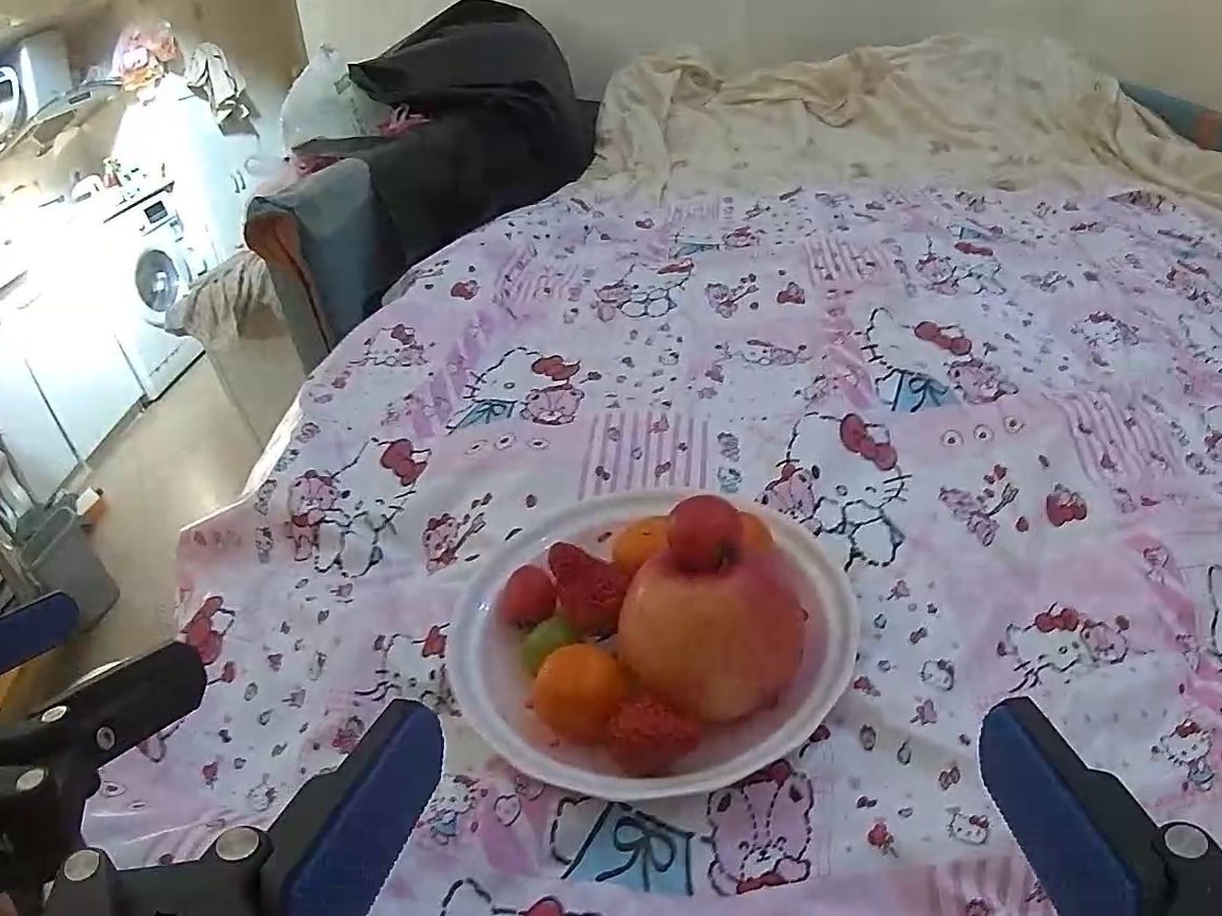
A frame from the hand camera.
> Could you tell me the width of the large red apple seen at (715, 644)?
8.1 centimeters
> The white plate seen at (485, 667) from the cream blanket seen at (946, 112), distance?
144.2 centimeters
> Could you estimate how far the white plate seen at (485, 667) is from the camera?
30.2 centimeters
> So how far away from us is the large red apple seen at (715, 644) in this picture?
25.6 centimeters
